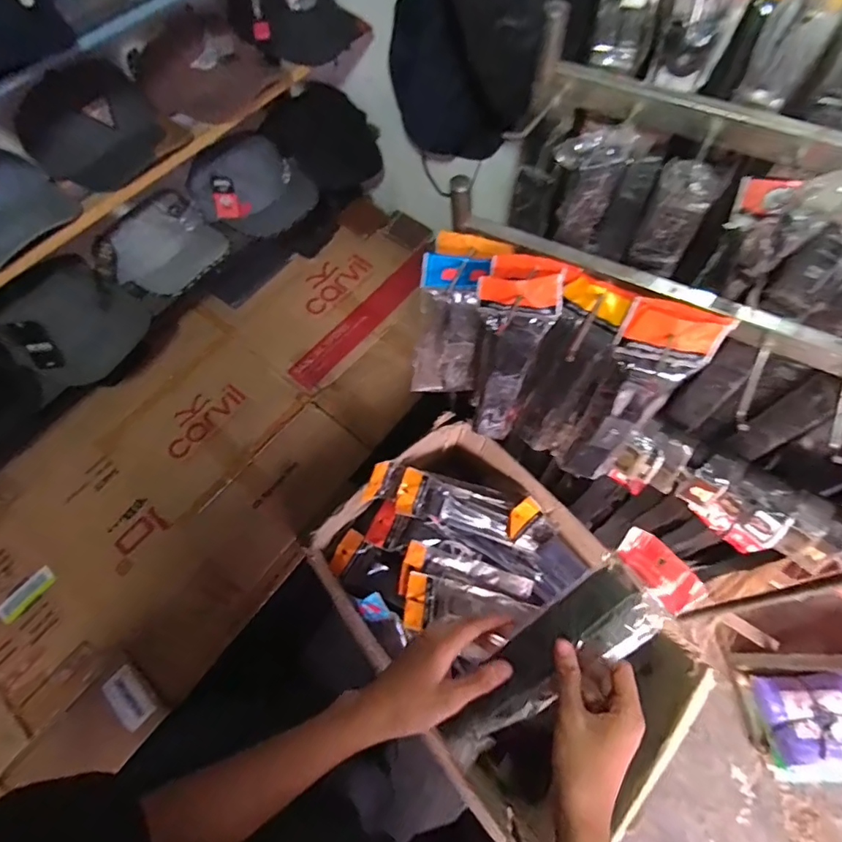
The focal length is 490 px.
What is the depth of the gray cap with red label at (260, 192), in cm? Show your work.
Edges: (212, 147), (288, 230)
Actual span: about 20.4 cm
Apparent span = sqrt((288 - 212)^2 + (230 - 147)^2) = 113 px
Distance = focal length * actual span / apparent span = 490 * 20.4 / 113 = 88.5 cm
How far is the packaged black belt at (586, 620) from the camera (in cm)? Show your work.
Edges: (451, 755), (662, 578)
Actual span: about 26.2 cm
Apparent span = sqrt((662 - 451)^2 + (755 - 578)^2) = 275 px
Distance = focal length * actual span / apparent span = 490 * 26.2 / 275 = 46.7 cm
